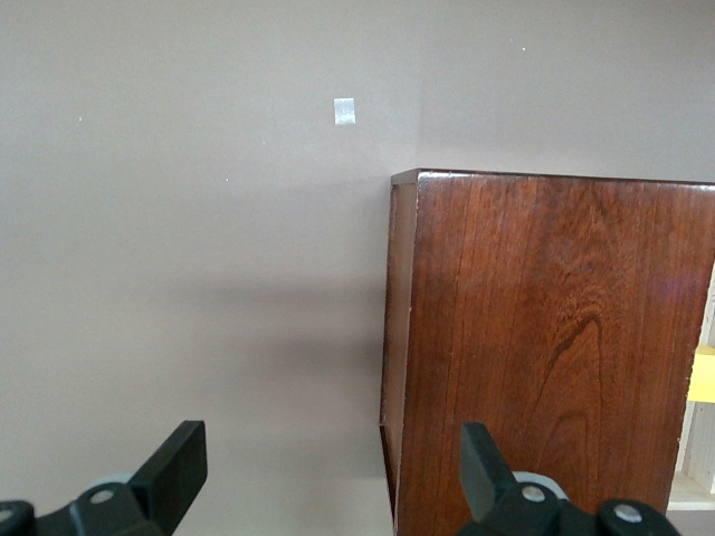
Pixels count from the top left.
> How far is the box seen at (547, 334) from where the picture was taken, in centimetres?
Its depth is about 36.5 cm.
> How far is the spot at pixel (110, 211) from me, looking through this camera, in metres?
The spot at pixel (110, 211) sits about 0.529 m away.
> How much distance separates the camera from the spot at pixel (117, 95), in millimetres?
That's 504 mm.
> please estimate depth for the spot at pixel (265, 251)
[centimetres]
It's roughly 54.6 cm from the lens.
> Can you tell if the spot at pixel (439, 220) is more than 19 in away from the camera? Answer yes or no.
no
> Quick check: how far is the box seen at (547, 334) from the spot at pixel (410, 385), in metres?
About 0.124 m, straight-line.
